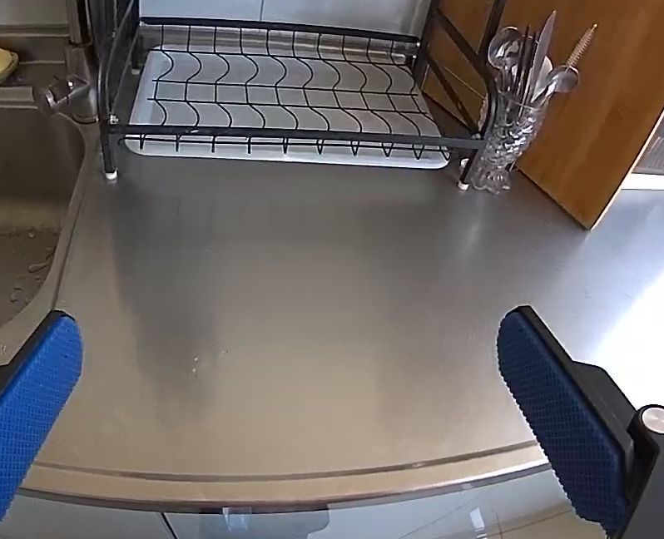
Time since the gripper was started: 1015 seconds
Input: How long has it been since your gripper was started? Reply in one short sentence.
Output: It has been 1015 seconds since my gripper was started.
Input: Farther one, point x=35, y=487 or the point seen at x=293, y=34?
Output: point seen at x=293, y=34
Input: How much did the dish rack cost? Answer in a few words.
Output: Can't tell from the photo.
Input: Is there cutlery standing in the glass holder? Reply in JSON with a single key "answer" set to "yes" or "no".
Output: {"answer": "yes"}
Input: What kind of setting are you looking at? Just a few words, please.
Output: A kitchen counter beside a sink.
